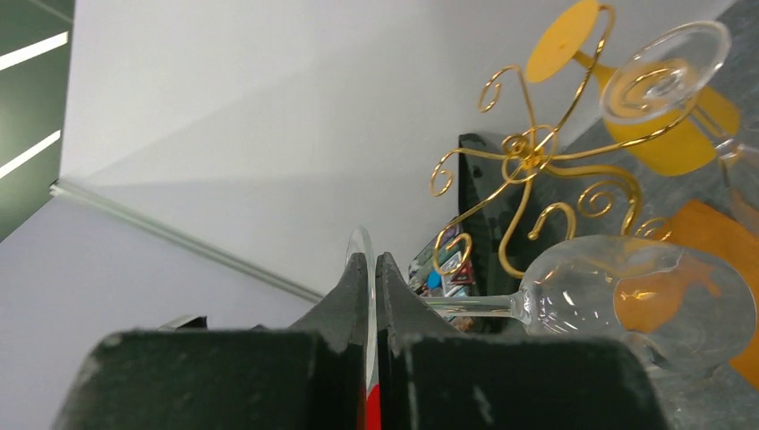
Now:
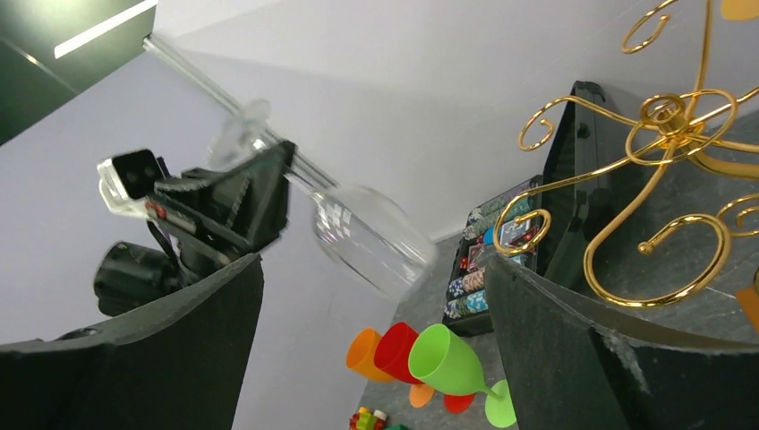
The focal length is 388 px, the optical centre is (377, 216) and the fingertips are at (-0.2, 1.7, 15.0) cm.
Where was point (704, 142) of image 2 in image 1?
[547, 159]
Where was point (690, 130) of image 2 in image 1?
[537, 153]
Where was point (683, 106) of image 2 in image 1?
[527, 139]
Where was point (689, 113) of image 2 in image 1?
[533, 142]
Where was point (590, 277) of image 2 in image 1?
[506, 267]
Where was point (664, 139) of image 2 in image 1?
[524, 163]
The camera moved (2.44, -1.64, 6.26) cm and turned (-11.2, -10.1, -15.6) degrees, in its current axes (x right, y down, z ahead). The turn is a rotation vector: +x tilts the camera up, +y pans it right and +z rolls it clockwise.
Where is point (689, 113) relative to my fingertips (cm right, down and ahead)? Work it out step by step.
Match in image 1: (533, 142)
Lens distortion: small, but the point shifts too little to triangulate reliably
Depth ≈ 22.9 cm
Right of the camera ≈ 18.7 cm
Down from the camera ≈ -6.2 cm
Offset = (right, down, depth) − fingertips = (18.7, -6.2, 22.9) − (-0.2, 1.7, 15.0) = (18.9, -7.9, 7.9) cm
Between the fingers? no
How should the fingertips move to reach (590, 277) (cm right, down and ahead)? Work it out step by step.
Match in image 1: (506, 267)
Lens distortion: small
With the camera's turn undone = (506, 267) rotated by (11.2, 10.1, 15.6) degrees = (574, 237)
Disparity in y = 237 − 277 = -40 px
Pixels from centre = 237 − 216 = 21 px
Depth = (focal length × move down − pixels from centre × move ahead) / disparity = (388 × (-1.64) − 21 × 6.26) / (-40) = (-636.32 − 131.46) / (-40) = -767.78 / (-40) = 19.2 cm
Right of the camera = (x − centre x) × depth / focal length = (590 − 377) × 19.2 / 388 = 10.5 cm
Down from the camera = (y − centre y) × depth / focal length = (277 − 216) × 19.2 / 388 = 3.0 cm
Offset = (right, down, depth) − fingertips = (10.5, 3.0, 19.2) − (-0.2, 1.7, 15.0) = (10.7, 1.3, 4.2) cm
Between the fingers? no
